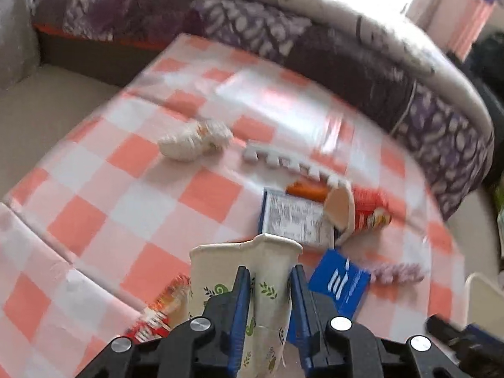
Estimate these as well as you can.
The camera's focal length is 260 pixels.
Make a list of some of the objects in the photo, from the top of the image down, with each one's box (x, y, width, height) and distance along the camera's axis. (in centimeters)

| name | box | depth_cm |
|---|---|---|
| blue box | [287, 249, 83, 95] | 24.1 |
| red snack packet | [123, 274, 67, 69] | 17.9 |

